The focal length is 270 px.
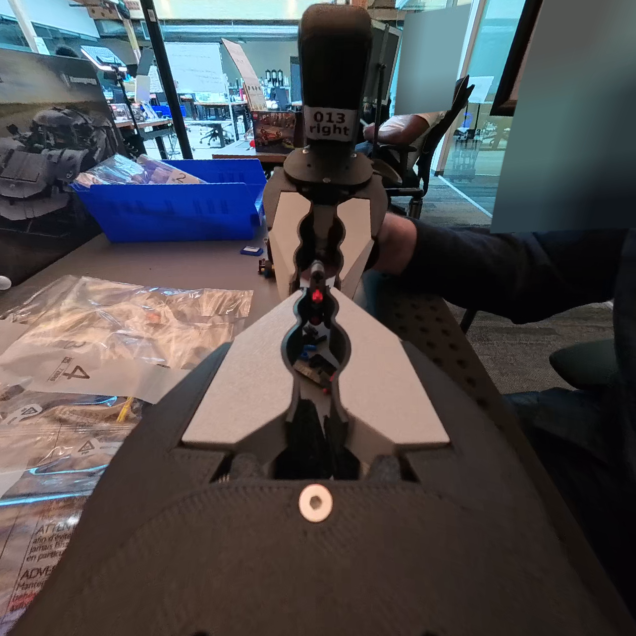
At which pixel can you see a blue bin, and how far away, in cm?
[165,210], 46.0 cm

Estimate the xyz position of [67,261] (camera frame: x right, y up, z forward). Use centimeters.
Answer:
(-41.5, 9.3, 44.2)

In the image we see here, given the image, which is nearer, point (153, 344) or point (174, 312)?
point (153, 344)

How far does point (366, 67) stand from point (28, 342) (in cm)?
34.2

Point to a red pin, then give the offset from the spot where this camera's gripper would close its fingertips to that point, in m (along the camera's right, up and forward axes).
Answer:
[316, 296], offset (-0.001, -0.005, -0.022)

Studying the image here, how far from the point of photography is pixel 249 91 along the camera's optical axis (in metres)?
1.737

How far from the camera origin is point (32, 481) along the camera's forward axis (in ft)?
0.462

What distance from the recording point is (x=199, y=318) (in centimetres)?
31.0

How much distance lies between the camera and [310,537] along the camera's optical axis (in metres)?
0.045

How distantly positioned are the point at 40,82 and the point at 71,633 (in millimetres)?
678

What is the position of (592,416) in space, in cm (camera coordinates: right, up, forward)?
(33.2, -12.0, 32.4)

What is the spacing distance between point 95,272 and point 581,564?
59.4cm

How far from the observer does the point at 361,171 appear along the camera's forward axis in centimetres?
21.3

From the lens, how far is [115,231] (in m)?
0.480

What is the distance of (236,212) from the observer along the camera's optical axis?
1.537 feet

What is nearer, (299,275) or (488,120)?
(299,275)

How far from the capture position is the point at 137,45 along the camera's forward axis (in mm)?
4689

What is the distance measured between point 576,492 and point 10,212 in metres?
0.786

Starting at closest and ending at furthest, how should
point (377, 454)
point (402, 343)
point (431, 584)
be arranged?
point (431, 584) → point (377, 454) → point (402, 343)
